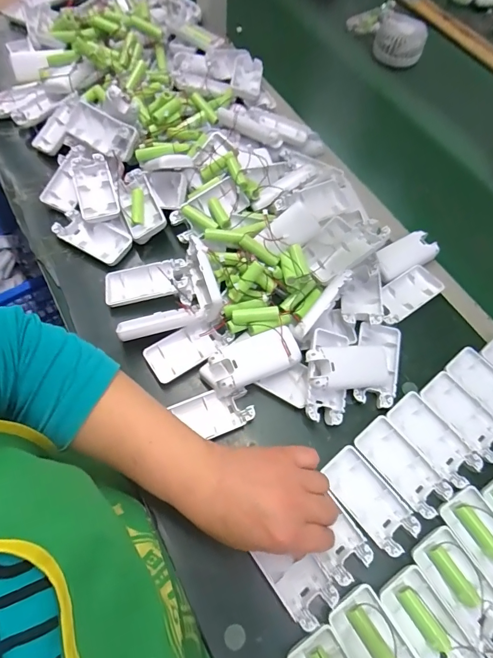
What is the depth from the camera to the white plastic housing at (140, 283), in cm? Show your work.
Edges: (104, 283), (186, 265)
Real span across the view ~ 9.6 cm
Apparent span = sqrt((186 - 104)**2 + (283 - 265)**2) = 84 px
Focal length ~ 380 px
Depth = focal length * real span / apparent span = 380 * 9.6 / 84 = 43.4 cm
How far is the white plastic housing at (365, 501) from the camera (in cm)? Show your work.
Edges: (324, 467), (404, 552)
Real span across the view ~ 11.1 cm
Apparent span = sqrt((404 - 324)**2 + (552 - 467)**2) = 117 px
Depth = focal length * real span / apparent span = 380 * 11.1 / 117 = 36.1 cm
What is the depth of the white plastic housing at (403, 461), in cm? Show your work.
Edges: (360, 434), (437, 514)
Real span across the view ~ 11.0 cm
Apparent span = sqrt((437 - 360)**2 + (514 - 434)**2) = 111 px
Depth = focal length * real span / apparent span = 380 * 11.0 / 111 = 37.7 cm
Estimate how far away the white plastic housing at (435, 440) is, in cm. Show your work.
Edges: (393, 407), (468, 483)
Real span across the view ~ 11.0 cm
Apparent span = sqrt((468 - 393)**2 + (483 - 407)**2) = 107 px
Depth = focal length * real span / apparent span = 380 * 11.0 / 107 = 39.1 cm
